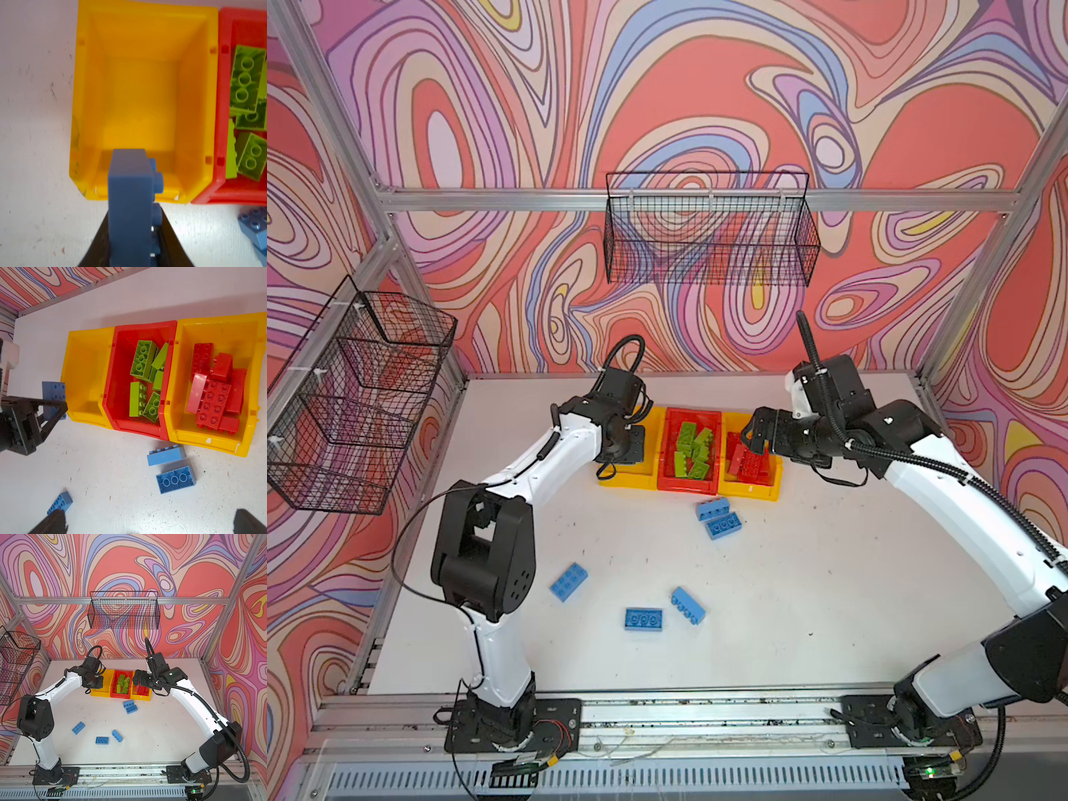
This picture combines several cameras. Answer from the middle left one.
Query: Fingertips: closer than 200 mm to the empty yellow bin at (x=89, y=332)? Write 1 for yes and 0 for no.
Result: 0
